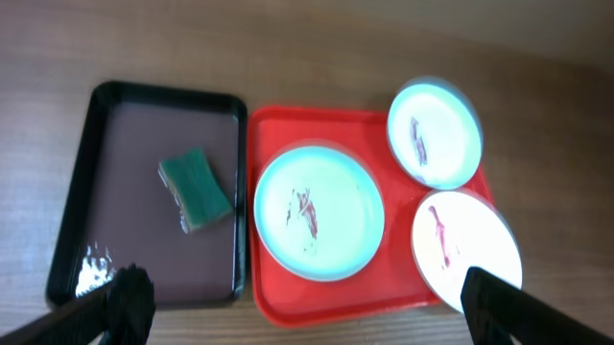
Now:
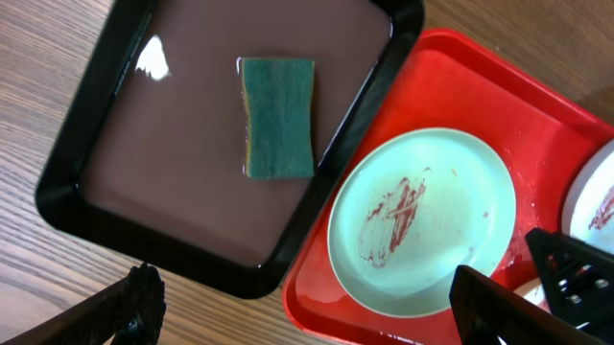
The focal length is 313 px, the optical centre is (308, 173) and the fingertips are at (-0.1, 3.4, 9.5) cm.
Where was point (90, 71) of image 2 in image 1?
[68, 204]
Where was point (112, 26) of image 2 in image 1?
[77, 177]
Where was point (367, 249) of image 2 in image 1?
[299, 245]
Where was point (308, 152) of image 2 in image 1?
[222, 196]
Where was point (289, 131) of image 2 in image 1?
[203, 188]
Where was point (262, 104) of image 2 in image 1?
[180, 180]
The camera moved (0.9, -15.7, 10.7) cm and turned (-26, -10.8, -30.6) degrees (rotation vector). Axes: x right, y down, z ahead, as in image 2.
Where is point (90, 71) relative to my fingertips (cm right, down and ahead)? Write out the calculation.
Same point in image 1: (68, 204)
Lens distortion: small
Corrected for the turn = (68, 204) rotated by (26, 10.8, 30.6) degrees = (178, -51)
Parallax in y = -51 - 71 = -122 px
Pixels from centre = -51 - 173 = -224 px
Depth = (focal length * move down - pixels from centre * move ahead) / parallax = (313 * (-15.7) - (-224) * 10.7) / (-122) = (-4914.1 - (-2396.8)) / (-122) = -2517.3 / (-122) = 20.6 cm
Right of the camera: about -14.5 cm
Down from the camera: about -6.9 cm
From the fingertips = (right, down, depth) - fingertips = (-14.5, -6.9, 20.6) - (-0.1, 3.4, 9.5) = (-14.4, -10.3, 11.1) cm
If I closed now, would that point be between the fingertips? no
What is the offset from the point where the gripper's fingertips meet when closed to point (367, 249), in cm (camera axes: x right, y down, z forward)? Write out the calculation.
Same point in image 1: (299, 245)
Lens distortion: small
Corrected for the turn = (299, 245) rotated by (26, 10.8, 30.6) degrees = (359, 108)
Parallax in y = 108 - 249 = -141 px
Pixels from centre = 108 - 173 = -65 px
Depth = (focal length * move down - pixels from centre * move ahead) / parallax = (313 * (-15.7) - (-65) * 10.7) / (-141) = (-4914.1 - (-695.5)) / (-141) = -4218.6 / (-141) = 29.9 cm
Right of the camera = (x - centre x) * depth / focal length = (367 - 308) * 29.9 / 313 = 5.6 cm
Down from the camera = (y - centre y) * depth / focal length = (249 - 173) * 29.9 / 313 = 7.3 cm
From the fingertips = (right, down, depth) - fingertips = (5.6, 7.3, 29.9) - (-0.1, 3.4, 9.5) = (5.7, 3.9, 20.4) cm
If I closed now, would that point be between the fingertips? no
